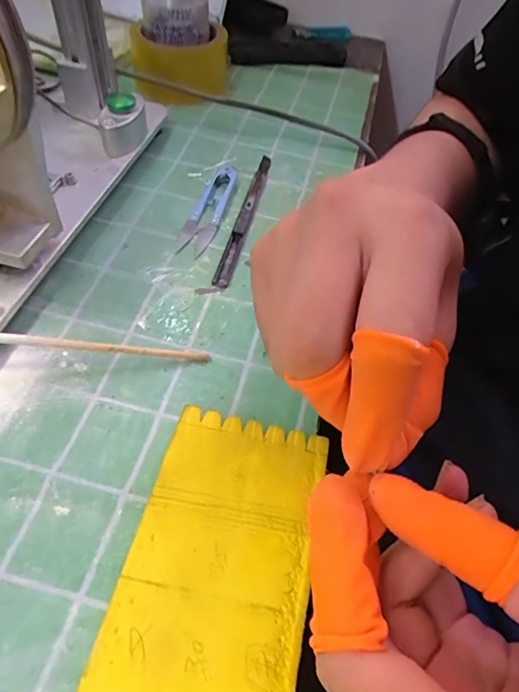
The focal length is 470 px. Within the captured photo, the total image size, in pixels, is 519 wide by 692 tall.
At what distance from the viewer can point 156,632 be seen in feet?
0.62

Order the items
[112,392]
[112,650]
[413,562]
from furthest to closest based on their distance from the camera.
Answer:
1. [112,392]
2. [112,650]
3. [413,562]

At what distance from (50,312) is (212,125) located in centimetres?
26.1

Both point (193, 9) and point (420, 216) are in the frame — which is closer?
point (420, 216)

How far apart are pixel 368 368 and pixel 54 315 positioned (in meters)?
0.23

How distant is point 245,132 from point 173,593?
0.40m

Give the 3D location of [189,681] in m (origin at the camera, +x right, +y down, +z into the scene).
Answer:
(-0.027, 0.129, 0.180)

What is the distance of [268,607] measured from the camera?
198 mm

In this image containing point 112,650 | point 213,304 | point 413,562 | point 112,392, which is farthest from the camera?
point 213,304

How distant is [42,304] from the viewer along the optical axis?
11.85 inches

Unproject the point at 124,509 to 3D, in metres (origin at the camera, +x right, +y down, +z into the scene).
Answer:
(-0.066, 0.080, 0.228)

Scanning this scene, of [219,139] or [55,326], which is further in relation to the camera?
[219,139]

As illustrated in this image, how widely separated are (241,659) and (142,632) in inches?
1.61

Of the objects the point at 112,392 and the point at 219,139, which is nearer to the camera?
the point at 112,392

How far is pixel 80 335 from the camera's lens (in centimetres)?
29.0

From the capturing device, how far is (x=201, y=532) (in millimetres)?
214

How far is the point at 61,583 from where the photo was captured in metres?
0.21

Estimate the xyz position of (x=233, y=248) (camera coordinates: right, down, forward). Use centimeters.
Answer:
(-1.9, -7.2, 34.6)

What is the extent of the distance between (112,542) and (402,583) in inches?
5.20

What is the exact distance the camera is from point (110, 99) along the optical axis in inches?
14.04

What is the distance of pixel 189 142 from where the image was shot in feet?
1.42

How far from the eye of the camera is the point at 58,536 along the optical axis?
220 mm

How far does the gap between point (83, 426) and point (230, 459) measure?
3.29 inches
